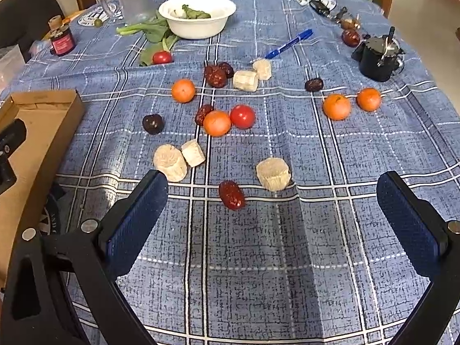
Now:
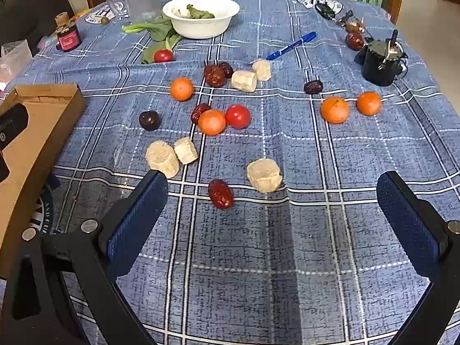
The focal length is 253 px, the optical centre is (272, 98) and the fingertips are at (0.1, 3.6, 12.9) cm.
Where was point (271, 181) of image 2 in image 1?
[281, 179]
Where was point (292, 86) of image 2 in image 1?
[292, 84]
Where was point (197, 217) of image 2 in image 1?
[209, 219]
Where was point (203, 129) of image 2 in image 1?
[209, 130]
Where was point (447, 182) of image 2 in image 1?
[447, 173]
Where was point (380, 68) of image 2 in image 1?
[378, 65]
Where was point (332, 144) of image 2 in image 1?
[336, 140]
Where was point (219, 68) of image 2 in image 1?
[219, 68]
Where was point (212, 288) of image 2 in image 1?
[231, 288]
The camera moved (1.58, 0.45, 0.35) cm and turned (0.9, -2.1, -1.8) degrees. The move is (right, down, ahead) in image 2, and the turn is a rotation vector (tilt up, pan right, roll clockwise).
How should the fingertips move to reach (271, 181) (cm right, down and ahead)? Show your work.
In image 1: (281, 179)
Lens distortion: small
Without the rotation = (281, 179) rotated by (-0.9, 2.1, 1.8) degrees = (288, 184)
Shift in x = 288 − 271 = 17 px
Pixels from centre = 288 − 272 = 16 px
Depth = (focal length × move right − pixels from centre × move ahead) / shift = (253 × 1.58 − 16 × 0.35) / 17 = (399.74 − 5.6) / 17 = 394.14 / 17 = 23.2 cm
Right of the camera ≈ 0.0 cm
Down from the camera ≈ 7.9 cm
Offset = (right, down, depth) − fingertips = (0.0, 7.9, 23.2) − (0.1, 3.6, 12.9) = (-0.1, 4.3, 10.3) cm
Would the fingertips close on that exact spot? no
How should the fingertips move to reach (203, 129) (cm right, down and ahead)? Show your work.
In image 1: (209, 130)
Lens distortion: small
Without the rotation = (209, 130) rotated by (-0.9, 2.1, 1.8) degrees = (218, 132)
Shift in x = 218 − 203 = 15 px
Pixels from centre = 218 − 272 = -54 px
Depth = (focal length × move right − pixels from centre × move ahead) / shift = (253 × 1.58 − (-54) × 0.35) / 15 = (399.74 − (-18.9)) / 15 = 418.64 / 15 = 27.9 cm
Right of the camera ≈ -7.8 cm
Down from the camera ≈ 3.5 cm
Offset = (right, down, depth) − fingertips = (-7.8, 3.5, 27.9) − (0.1, 3.6, 12.9) = (-7.9, -0.1, 15.0) cm
Would the fingertips close on that exact spot? no
